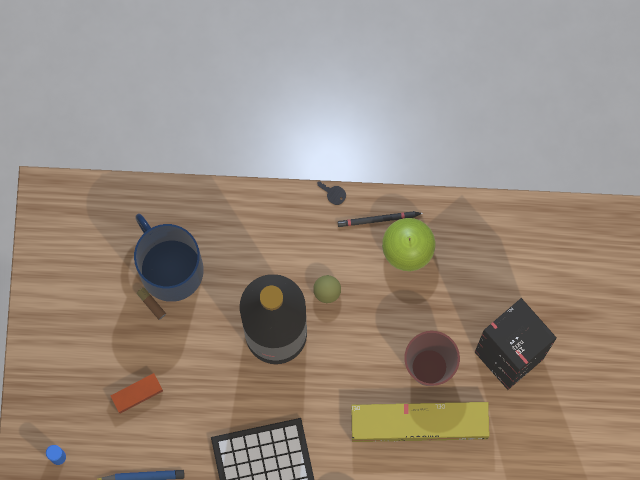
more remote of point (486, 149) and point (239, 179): point (486, 149)
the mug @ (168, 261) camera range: 11.3 feet
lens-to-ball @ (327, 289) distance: 11.2 feet
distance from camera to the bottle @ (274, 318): 10.4 feet
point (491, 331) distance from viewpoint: 10.6 feet
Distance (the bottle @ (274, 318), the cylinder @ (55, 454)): 1.3 feet
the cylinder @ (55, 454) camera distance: 11.0 feet
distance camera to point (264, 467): 11.1 feet
